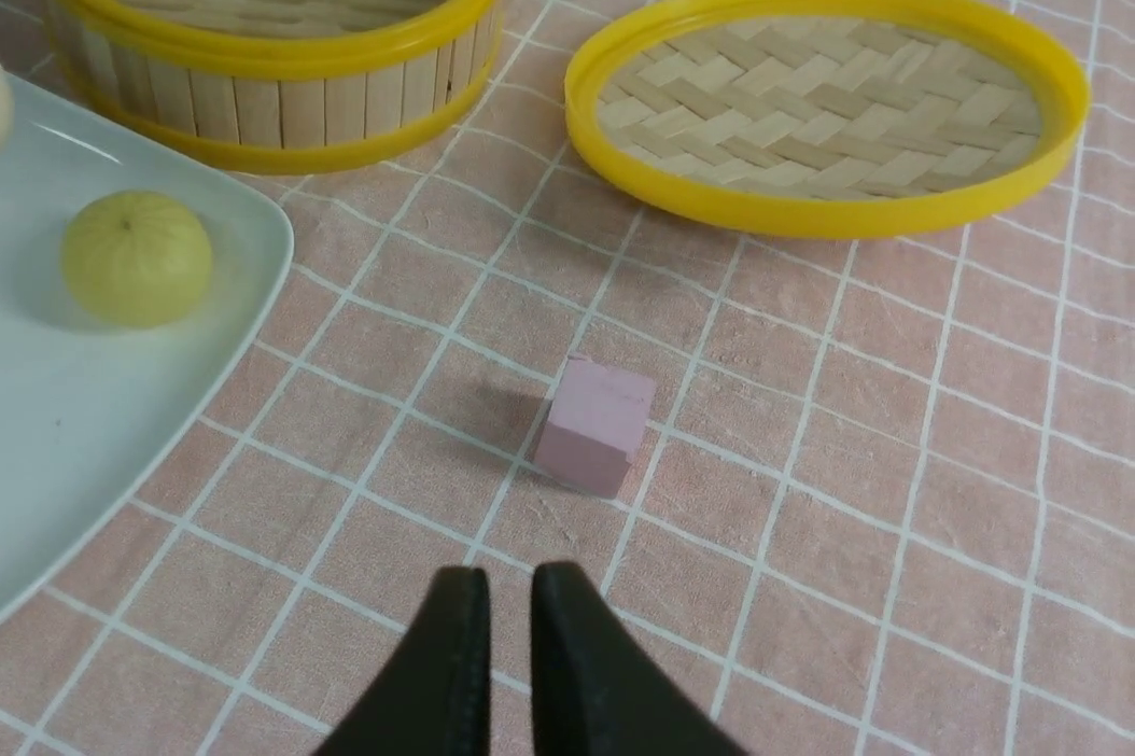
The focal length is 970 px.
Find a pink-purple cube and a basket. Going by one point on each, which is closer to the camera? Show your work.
Pink-purple cube: pixel (601, 407), depth: about 35.7 cm
Basket: pixel (285, 75), depth: about 41.1 cm
Comparison: 35.7 < 41.1
Closer to the camera: pink-purple cube
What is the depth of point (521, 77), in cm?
51.5
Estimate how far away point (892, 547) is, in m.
0.38
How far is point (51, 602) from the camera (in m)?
0.33
